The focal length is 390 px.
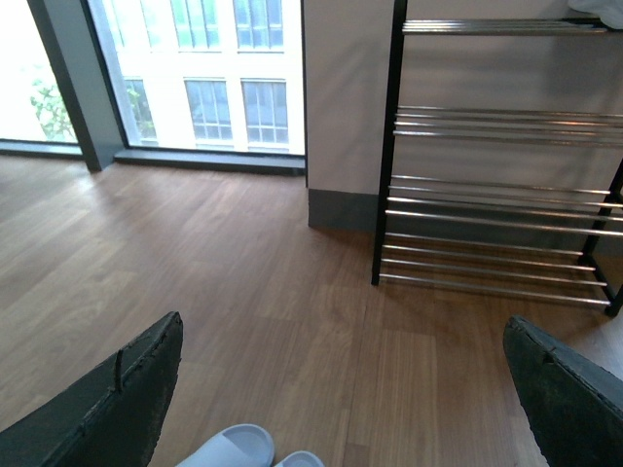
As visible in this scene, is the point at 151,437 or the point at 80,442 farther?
the point at 151,437

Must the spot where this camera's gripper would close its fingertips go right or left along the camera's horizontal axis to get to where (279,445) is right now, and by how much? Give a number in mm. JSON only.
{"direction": "left", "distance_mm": 59}

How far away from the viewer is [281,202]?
1273mm

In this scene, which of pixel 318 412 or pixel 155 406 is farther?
pixel 318 412

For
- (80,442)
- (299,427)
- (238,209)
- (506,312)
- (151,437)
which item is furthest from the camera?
(238,209)

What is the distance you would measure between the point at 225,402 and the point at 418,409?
332 millimetres

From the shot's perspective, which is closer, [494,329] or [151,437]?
[151,437]

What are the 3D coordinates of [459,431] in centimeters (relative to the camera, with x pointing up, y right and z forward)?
(-31.2, 23.8, 61.9)

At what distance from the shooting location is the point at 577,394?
0.07 meters

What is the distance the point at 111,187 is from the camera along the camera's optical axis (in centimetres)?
141.1

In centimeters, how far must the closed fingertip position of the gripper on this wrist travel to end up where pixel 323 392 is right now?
63.4

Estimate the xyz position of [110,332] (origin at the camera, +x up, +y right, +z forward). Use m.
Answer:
(-0.204, -0.435, 0.833)

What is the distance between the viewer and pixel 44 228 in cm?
118.8

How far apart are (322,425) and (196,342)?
1.017ft

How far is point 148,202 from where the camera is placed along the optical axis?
1301mm

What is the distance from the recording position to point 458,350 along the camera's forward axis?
0.75m

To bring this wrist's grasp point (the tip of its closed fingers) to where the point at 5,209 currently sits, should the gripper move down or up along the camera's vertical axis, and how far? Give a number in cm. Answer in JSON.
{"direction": "up", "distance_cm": 11.8}

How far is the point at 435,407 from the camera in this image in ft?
2.15

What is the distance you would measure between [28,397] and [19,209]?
0.83 m

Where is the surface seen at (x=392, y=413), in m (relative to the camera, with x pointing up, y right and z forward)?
(-0.295, 0.136, 0.647)

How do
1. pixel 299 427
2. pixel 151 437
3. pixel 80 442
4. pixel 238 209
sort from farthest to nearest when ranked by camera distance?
pixel 238 209, pixel 299 427, pixel 151 437, pixel 80 442

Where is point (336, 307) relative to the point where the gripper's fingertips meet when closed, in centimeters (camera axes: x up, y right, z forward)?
(-13.0, 4.6, 74.9)

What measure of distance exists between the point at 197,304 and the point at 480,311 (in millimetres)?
626

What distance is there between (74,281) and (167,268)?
0.762 feet

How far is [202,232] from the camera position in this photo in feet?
3.73

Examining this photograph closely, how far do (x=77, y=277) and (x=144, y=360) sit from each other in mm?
1073

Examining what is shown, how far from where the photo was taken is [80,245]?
3.628 ft
